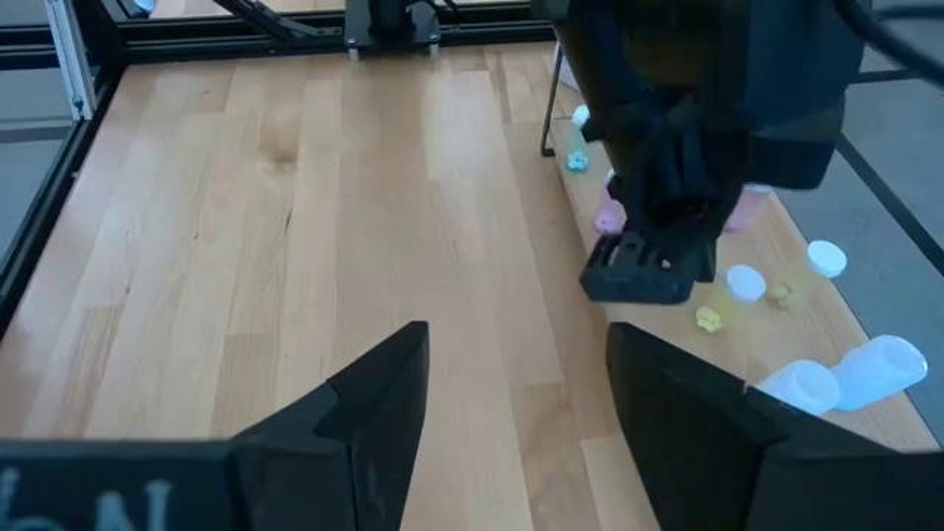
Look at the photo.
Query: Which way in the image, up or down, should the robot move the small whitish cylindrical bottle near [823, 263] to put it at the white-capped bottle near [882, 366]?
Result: down
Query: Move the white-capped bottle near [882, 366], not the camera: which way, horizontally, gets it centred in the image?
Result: left
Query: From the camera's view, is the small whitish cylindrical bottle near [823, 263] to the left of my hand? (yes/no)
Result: no
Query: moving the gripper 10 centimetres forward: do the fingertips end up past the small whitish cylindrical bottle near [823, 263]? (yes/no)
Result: no
